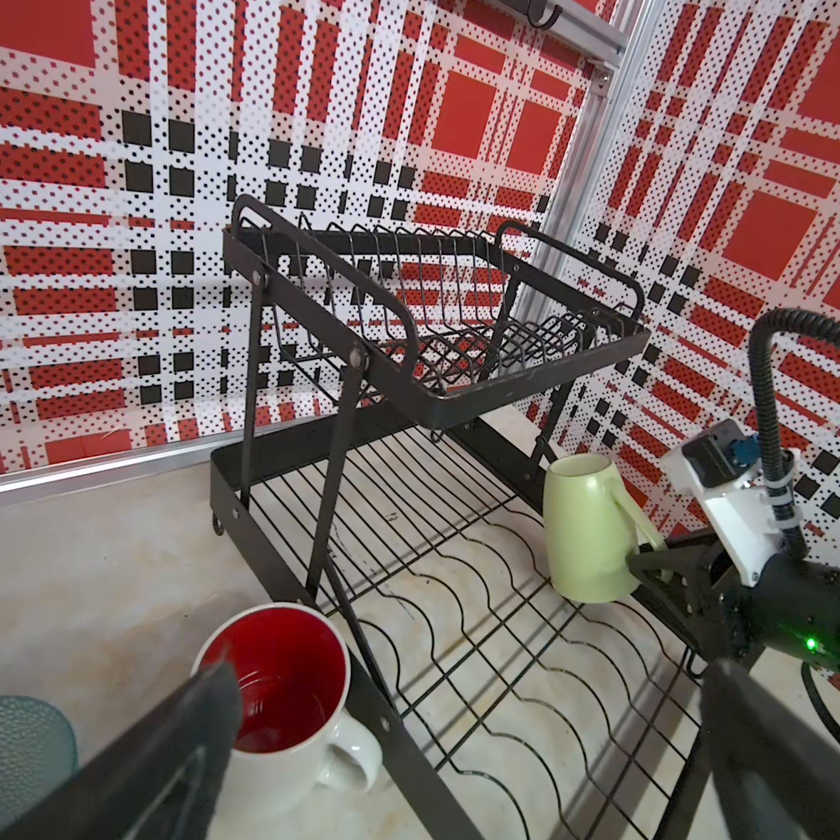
[request] Starting above the pale-green mug at <597, 521>, does the gripper need to move right in the image to reach the white red-lined mug at <308, 684>?
[reply] no
[request] If the white red-lined mug at <308, 684> is struck on the side facing toward the pale-green mug at <597, 521>, which way does it get knocked from the camera's view, left or right?
[reply] left
